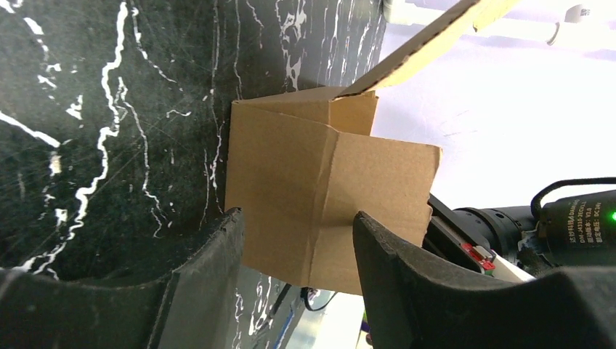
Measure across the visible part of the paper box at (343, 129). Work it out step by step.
Actual size ≈ 9.7 cm
Opposite edges: (240, 101), (440, 156)
Size in the image = √((440 - 240)² + (156 - 101)²) = 207 px
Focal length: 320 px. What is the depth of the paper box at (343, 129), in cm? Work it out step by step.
Depth = focal length · actual size / size in the image = 320 · 9.7 / 207 = 15.0 cm
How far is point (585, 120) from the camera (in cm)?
59.5
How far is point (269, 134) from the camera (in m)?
0.15
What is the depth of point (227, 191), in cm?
16.9
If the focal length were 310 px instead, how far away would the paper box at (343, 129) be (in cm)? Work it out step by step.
Depth = focal length · actual size / size in the image = 310 · 9.7 / 207 = 14.5 cm
